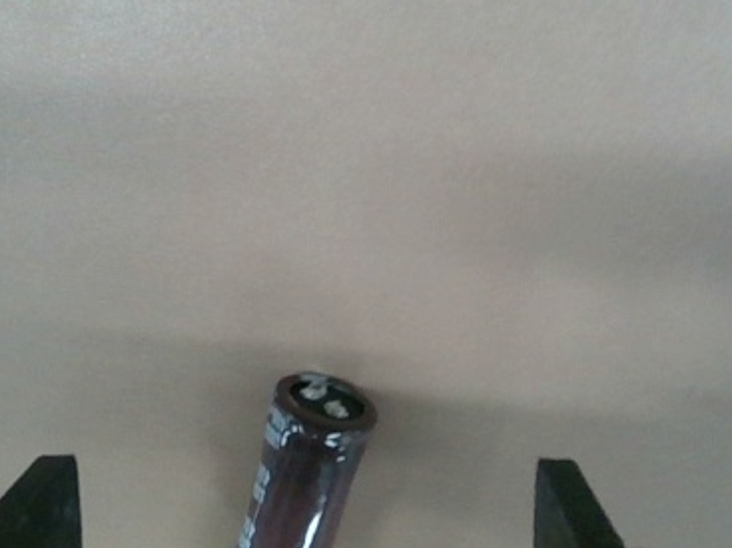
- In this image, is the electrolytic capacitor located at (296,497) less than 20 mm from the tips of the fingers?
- no
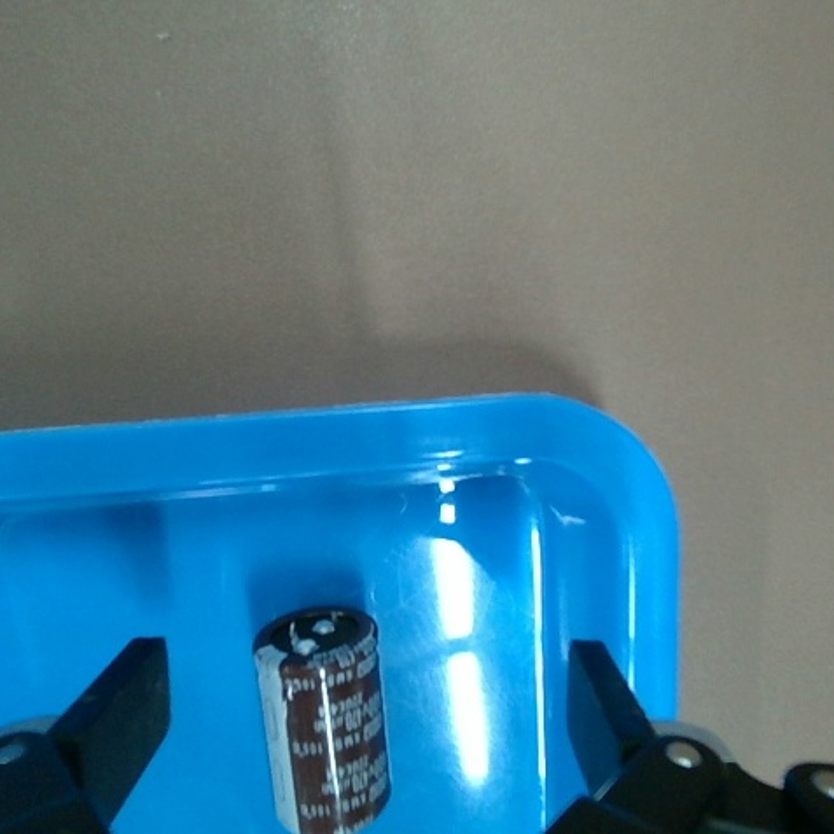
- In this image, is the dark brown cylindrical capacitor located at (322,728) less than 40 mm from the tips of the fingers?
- yes
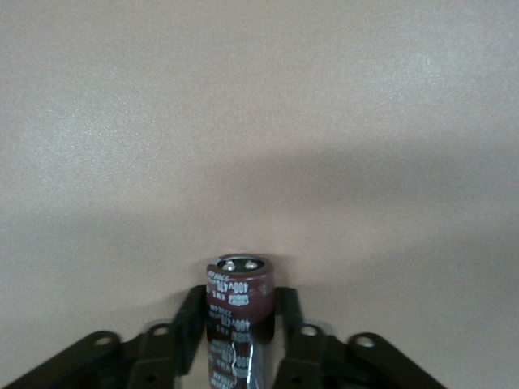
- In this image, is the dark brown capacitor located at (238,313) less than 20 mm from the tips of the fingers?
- no
